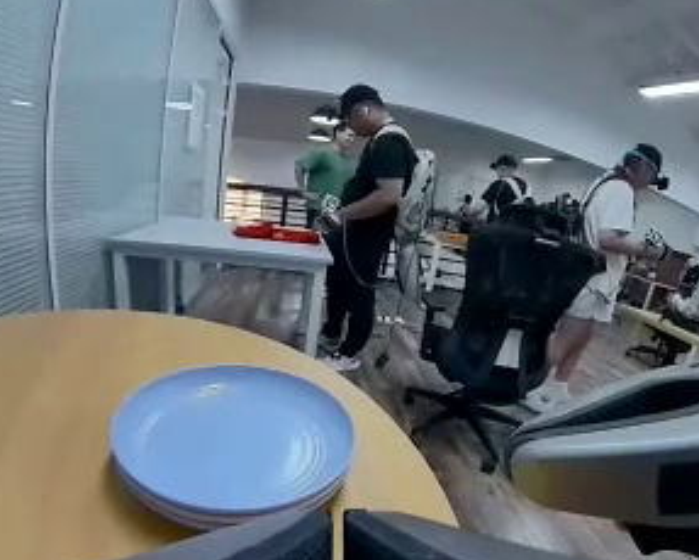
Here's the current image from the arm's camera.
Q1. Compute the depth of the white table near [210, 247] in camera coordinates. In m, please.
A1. Approximately 1.575 meters.

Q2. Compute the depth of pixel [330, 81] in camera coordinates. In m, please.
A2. Approximately 4.603 meters.

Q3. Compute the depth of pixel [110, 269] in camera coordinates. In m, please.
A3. Approximately 1.578 meters.

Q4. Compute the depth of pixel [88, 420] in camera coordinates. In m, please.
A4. Approximately 0.370 meters.

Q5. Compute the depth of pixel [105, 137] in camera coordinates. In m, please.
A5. Approximately 1.396 meters.

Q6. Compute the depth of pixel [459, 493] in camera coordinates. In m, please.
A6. Approximately 1.410 meters.

